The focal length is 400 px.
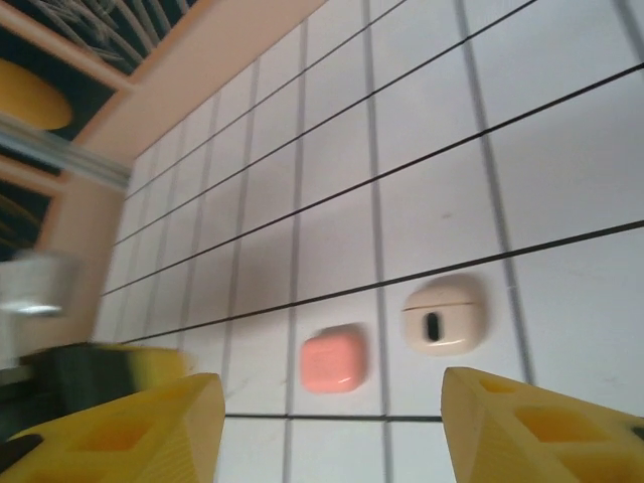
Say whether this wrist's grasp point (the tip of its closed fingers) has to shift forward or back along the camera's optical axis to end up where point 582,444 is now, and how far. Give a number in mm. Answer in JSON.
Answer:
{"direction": "back", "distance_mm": 35}

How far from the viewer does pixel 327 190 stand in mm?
400

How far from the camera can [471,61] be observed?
32.9 cm

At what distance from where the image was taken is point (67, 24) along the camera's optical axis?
1.833ft

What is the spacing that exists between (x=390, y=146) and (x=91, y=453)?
0.34 m

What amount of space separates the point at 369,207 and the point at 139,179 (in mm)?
606

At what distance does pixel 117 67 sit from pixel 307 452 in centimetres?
63.0

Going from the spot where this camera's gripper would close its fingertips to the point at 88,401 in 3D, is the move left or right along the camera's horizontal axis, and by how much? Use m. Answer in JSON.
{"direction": "left", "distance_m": 0.130}

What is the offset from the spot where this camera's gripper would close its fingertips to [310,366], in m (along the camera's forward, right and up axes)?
(0.224, -0.011, -0.062)

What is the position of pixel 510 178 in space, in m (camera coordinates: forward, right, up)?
(0.275, 0.132, 0.047)

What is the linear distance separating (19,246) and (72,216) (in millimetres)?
111

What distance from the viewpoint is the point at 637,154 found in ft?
0.75

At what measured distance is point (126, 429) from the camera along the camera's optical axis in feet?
0.23

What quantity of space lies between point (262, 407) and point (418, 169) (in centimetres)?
25.6

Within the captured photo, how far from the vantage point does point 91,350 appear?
222mm

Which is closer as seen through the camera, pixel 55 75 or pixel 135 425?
pixel 135 425

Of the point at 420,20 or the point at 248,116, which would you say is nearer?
the point at 420,20

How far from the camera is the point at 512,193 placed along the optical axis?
0.27 metres

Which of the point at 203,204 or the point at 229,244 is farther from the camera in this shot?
the point at 203,204

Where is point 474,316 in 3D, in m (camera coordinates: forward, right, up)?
(0.245, 0.095, -0.044)

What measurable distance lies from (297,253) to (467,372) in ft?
1.06

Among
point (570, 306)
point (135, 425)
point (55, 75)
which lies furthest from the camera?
point (55, 75)

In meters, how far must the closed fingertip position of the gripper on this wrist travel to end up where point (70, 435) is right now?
0.05

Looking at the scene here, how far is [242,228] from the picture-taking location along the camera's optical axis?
484 mm

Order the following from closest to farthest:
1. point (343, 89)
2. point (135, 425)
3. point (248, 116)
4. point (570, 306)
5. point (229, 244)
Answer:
point (135, 425)
point (570, 306)
point (343, 89)
point (229, 244)
point (248, 116)

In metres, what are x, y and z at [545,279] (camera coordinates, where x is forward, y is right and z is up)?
(0.240, 0.137, -0.020)

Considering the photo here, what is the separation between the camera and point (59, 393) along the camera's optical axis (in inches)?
8.50
